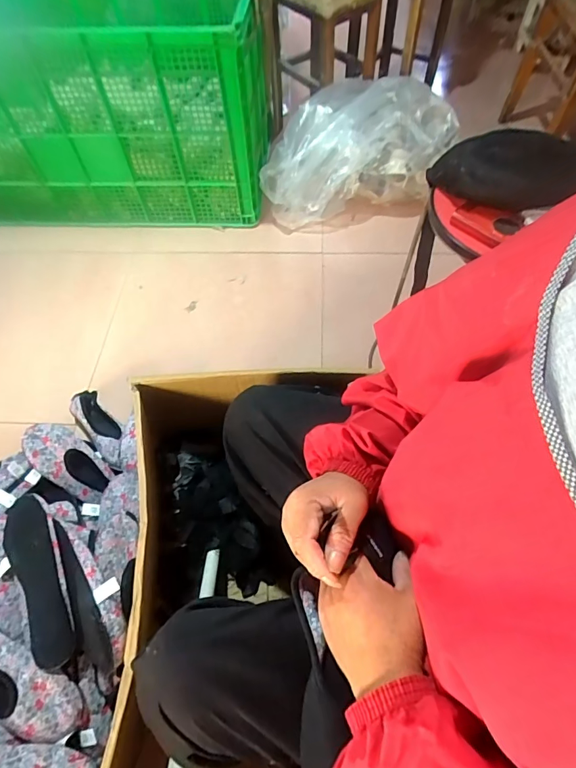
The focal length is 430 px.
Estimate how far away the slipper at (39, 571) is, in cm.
65.8
